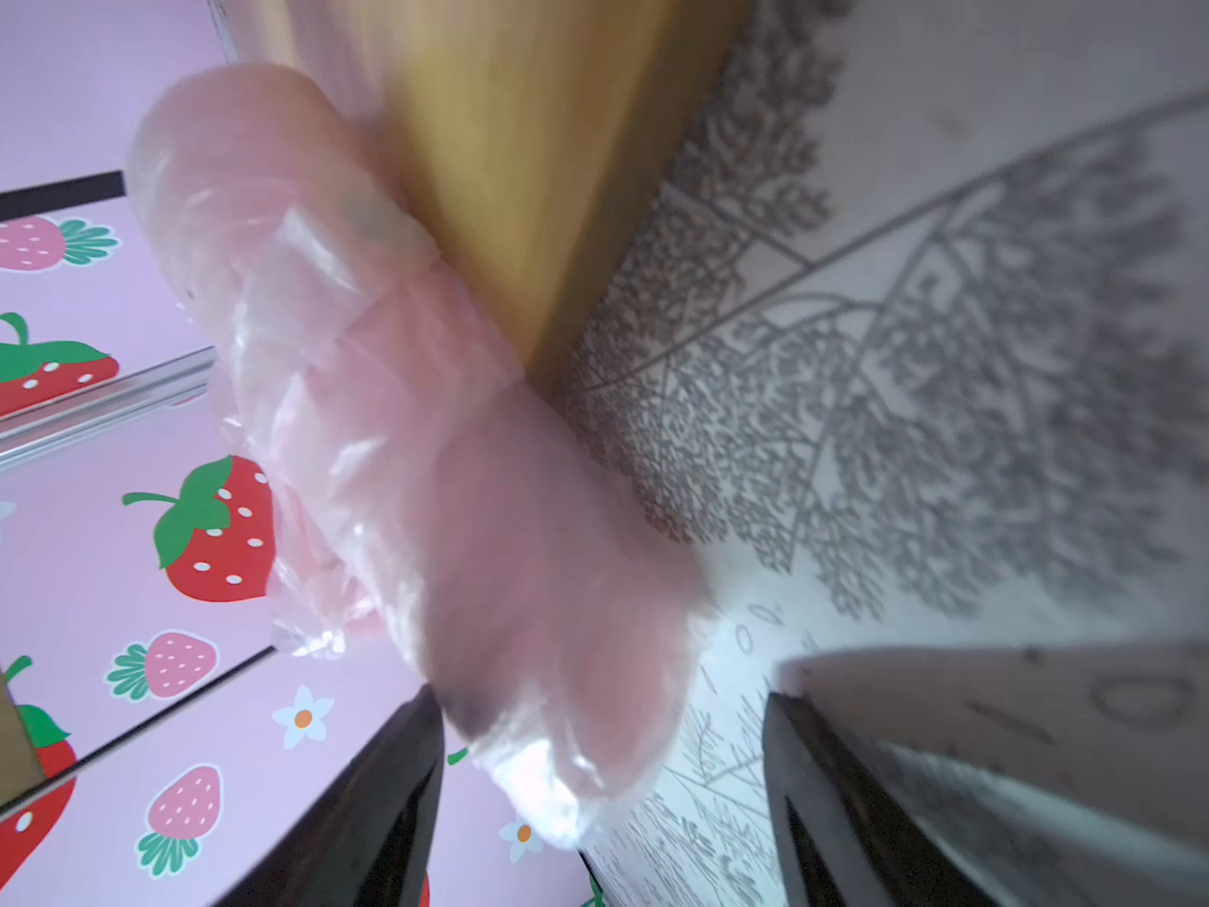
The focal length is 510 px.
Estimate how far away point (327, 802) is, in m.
0.07
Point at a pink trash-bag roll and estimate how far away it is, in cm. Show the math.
Pixel: (248, 218)
Opposite edges: (137, 133), (640, 794)
Apparent span = sqrt((640 - 137)^2 + (794 - 133)^2) = 831 px
Real span ≈ 14.7 cm
Distance = focal length * real span / apparent span = 510 * 14.7 / 831 = 9.0 cm
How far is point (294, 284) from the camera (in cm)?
8.9
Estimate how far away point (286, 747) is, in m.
0.60
